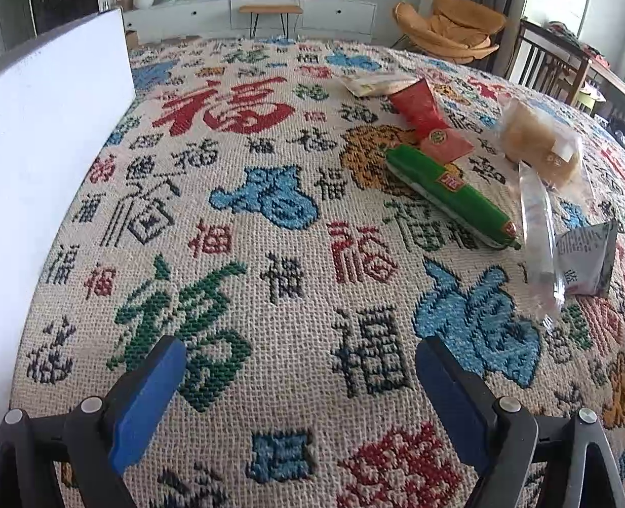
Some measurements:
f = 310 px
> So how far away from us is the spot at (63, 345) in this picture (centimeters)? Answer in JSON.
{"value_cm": 10.2}
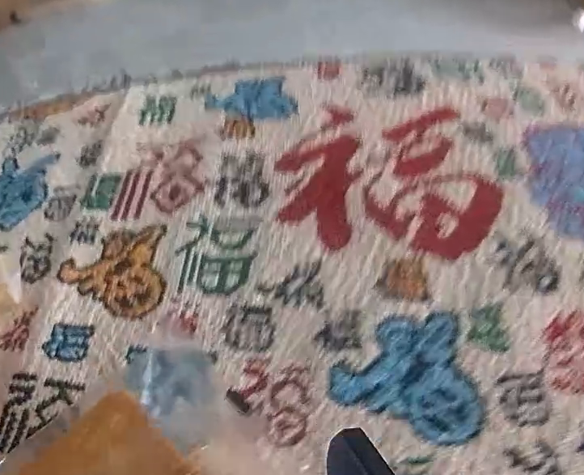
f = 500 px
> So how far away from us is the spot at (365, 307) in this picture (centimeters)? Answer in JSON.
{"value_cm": 20.0}
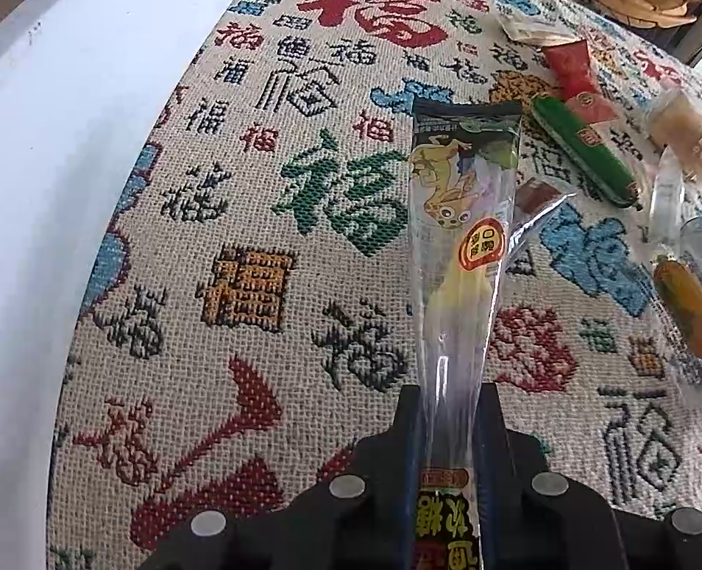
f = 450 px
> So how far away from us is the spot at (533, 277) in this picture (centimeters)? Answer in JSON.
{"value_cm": 19.7}
